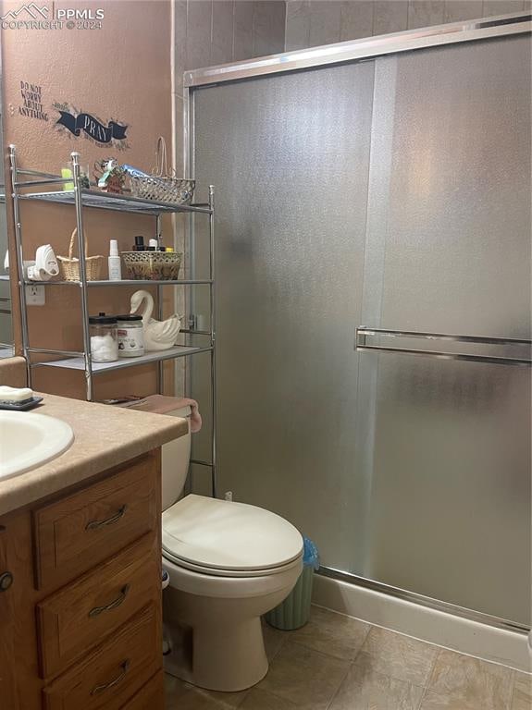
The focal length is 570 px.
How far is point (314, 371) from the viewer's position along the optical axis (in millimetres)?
1964

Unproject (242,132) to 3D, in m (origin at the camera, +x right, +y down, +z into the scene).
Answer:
(-0.08, -0.78, 2.00)

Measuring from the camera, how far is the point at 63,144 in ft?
5.24

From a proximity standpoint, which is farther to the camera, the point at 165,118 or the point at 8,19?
the point at 165,118

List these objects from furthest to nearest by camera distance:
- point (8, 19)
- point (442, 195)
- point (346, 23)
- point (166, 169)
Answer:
point (346, 23), point (166, 169), point (442, 195), point (8, 19)

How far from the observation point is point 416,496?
1840 millimetres

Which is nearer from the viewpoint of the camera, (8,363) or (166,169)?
(8,363)

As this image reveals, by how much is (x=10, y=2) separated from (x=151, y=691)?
1.63 m

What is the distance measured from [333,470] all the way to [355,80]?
126 centimetres

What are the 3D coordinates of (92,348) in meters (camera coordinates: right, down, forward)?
(-0.48, -0.02, 1.59)

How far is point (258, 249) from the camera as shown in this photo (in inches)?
79.6

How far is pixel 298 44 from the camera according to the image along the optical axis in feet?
8.22

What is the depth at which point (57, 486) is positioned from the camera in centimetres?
91

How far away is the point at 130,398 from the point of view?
181 cm

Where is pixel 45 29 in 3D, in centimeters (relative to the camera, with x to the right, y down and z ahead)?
(-57, -85, 149)

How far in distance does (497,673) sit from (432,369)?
3.05ft

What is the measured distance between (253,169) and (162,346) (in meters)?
0.70

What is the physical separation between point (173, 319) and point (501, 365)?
102cm

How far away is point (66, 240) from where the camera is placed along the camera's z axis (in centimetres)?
164

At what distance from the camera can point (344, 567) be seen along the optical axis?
6.56 ft

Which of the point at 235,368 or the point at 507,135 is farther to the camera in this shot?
the point at 235,368

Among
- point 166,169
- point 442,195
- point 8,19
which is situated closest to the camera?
point 8,19

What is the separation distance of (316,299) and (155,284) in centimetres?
54
